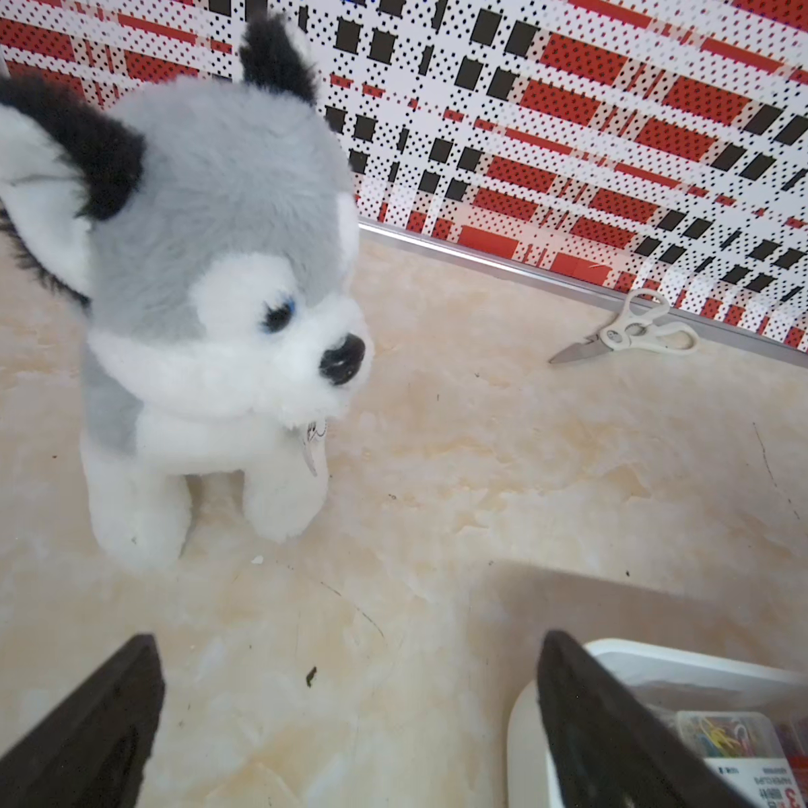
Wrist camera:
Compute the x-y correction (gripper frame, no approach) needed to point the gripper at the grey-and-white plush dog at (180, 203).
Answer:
4.4 cm left, 7.7 cm up
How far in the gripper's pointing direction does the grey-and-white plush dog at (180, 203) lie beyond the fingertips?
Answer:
6.8 cm
